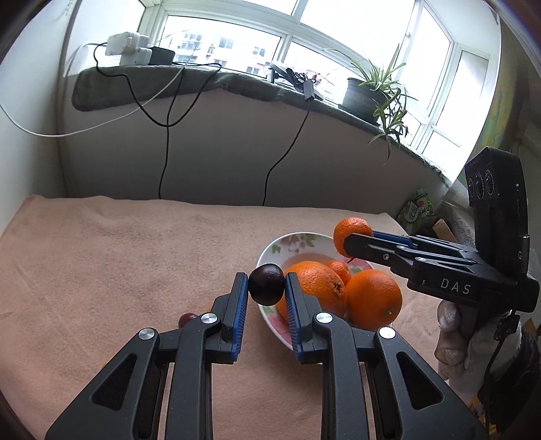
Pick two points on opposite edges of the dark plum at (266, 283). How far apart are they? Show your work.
Real span ≈ 2.5 cm
Edges: (266, 263), (266, 306)
Apparent span = 306 - 263 = 43 px
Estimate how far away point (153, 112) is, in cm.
29.5
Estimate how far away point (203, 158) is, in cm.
38.6
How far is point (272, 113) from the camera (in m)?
0.371
